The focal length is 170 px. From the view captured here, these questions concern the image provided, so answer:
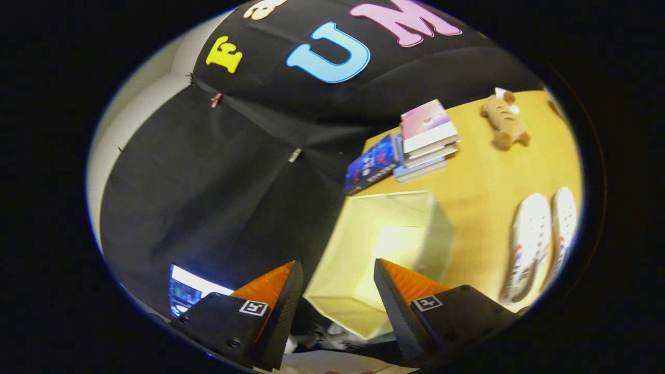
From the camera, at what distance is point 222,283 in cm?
63.6

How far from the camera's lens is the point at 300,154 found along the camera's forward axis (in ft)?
3.471

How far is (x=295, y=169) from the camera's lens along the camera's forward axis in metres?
1.022

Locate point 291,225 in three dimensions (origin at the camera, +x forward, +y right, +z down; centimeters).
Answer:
(91.4, -25.4, 20.1)

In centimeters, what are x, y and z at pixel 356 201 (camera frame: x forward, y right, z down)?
(36.6, 4.1, 1.9)

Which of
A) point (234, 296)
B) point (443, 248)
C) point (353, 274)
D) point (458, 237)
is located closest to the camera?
point (234, 296)

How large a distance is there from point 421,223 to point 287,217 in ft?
2.434

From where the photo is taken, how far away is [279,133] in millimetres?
984

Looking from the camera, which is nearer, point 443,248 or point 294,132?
point 443,248

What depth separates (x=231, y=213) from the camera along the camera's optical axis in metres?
0.790

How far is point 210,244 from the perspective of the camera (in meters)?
0.685

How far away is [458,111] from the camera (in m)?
0.464

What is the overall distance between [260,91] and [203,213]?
859 millimetres

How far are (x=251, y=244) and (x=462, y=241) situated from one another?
2.969 feet

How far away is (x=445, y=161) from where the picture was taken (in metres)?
0.423

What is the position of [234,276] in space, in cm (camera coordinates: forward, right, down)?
(68.7, -55.0, 50.6)

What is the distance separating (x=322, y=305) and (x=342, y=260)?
12.7cm

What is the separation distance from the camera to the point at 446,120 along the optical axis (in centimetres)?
36.8

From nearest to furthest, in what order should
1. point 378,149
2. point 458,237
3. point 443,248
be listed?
point 443,248, point 458,237, point 378,149

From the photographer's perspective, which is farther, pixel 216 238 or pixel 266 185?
pixel 266 185

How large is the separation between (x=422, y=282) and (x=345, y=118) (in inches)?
35.71

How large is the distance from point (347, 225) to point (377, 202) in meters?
0.090

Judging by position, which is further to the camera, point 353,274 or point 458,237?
point 353,274
